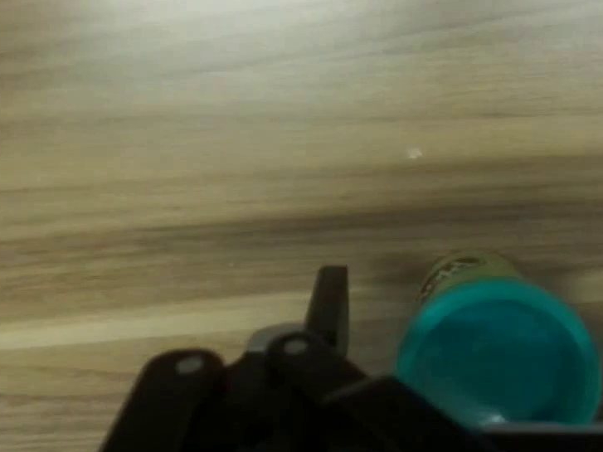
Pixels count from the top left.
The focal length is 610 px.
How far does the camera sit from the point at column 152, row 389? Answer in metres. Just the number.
0.11
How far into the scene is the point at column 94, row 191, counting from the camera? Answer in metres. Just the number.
0.21
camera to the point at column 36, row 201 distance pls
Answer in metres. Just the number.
0.22
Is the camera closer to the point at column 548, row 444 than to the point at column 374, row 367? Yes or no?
yes
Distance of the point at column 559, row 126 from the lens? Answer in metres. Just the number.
0.18
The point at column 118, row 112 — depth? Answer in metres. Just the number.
0.20
